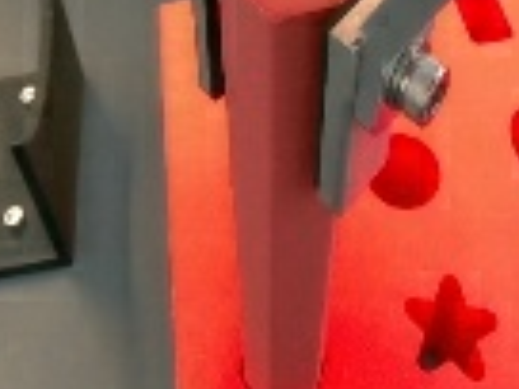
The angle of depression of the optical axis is 50 deg.
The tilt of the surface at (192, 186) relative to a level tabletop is 1 deg.
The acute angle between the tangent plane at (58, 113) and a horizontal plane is 89 deg.
